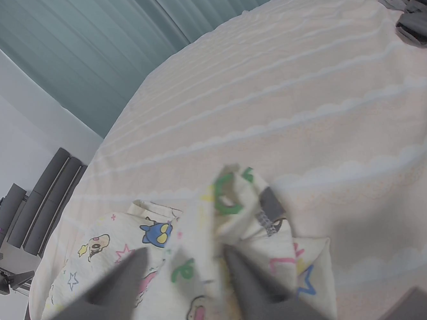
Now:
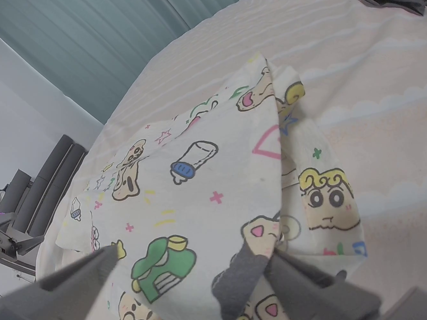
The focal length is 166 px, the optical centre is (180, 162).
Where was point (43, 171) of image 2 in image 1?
[39, 185]
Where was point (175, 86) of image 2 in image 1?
[167, 130]
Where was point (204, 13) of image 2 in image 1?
[205, 26]
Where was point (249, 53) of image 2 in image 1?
[260, 101]
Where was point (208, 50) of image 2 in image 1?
[207, 81]
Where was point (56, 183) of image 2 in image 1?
[52, 197]
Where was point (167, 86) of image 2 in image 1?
[159, 124]
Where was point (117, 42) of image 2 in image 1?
[114, 54]
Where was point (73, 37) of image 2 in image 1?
[69, 49]
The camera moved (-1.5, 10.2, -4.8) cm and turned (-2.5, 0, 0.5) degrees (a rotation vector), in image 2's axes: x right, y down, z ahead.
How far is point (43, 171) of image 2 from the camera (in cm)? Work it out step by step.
Same point in image 1: (39, 185)
Lens distortion: too large to triangulate
Depth ≈ 149.8 cm
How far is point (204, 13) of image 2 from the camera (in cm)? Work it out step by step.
Same point in image 1: (205, 26)
Lens distortion: too large to triangulate
Depth ≈ 100.1 cm
